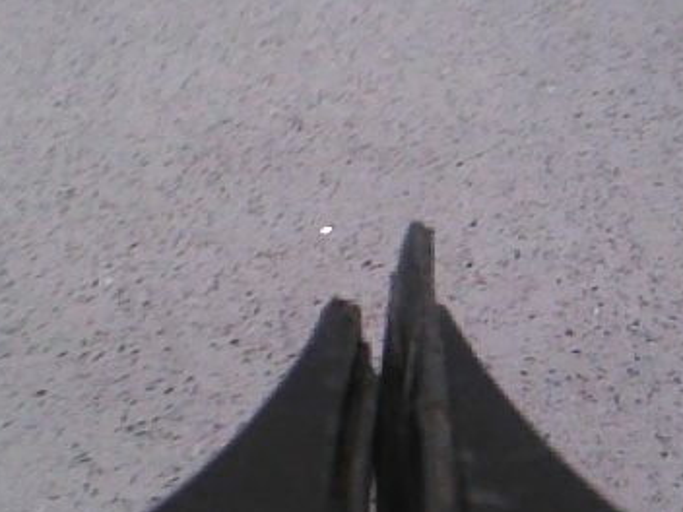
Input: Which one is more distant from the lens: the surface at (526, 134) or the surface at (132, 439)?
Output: the surface at (526, 134)
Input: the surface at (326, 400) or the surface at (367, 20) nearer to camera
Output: the surface at (326, 400)
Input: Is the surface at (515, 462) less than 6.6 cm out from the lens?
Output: no
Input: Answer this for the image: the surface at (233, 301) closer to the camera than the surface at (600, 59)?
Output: yes
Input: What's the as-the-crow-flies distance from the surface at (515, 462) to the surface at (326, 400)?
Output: 2.1 cm
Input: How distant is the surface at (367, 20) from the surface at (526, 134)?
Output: 10.8 cm
